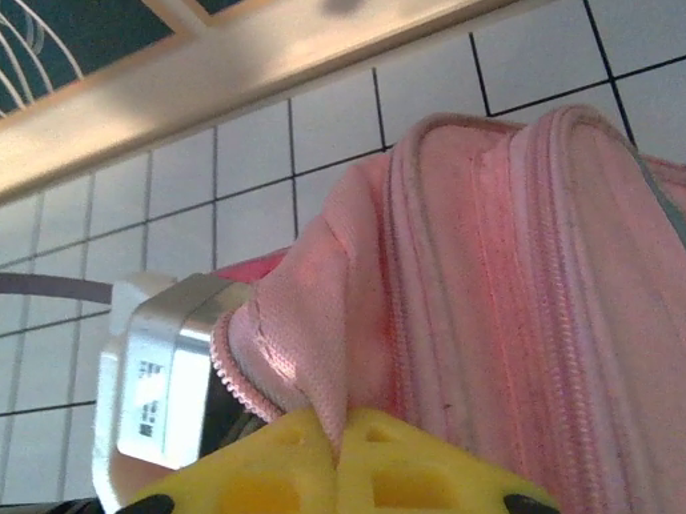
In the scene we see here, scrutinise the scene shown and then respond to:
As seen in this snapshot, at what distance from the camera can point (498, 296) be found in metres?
0.13

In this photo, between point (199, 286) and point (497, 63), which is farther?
point (497, 63)

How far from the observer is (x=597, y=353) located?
11.6cm

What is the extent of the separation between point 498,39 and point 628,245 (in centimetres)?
41.5

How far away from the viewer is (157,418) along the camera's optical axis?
0.422 ft

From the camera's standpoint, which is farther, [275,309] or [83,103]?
[83,103]

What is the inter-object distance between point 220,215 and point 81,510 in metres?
0.41

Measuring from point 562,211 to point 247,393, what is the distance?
86 mm

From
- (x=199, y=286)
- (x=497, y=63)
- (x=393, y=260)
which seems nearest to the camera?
(x=393, y=260)

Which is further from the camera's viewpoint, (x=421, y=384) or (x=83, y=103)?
(x=83, y=103)

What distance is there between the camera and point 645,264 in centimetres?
13.3

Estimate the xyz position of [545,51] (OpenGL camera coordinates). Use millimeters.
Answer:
(179, 183, -467)

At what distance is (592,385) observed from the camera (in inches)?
4.50

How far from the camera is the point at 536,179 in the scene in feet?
0.45

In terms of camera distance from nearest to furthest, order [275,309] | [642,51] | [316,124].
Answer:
[275,309] → [642,51] → [316,124]

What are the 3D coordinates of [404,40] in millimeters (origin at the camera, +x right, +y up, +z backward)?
(62, 221, -532)

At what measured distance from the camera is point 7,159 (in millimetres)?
683

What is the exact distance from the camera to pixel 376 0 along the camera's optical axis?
1.632ft

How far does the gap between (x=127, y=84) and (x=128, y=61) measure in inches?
1.40

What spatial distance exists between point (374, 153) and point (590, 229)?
0.39 metres

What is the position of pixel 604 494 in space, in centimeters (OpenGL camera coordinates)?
(5.3, -4.8, -10.8)

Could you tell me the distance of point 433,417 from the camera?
0.11 metres

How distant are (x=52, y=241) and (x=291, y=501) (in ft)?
2.35
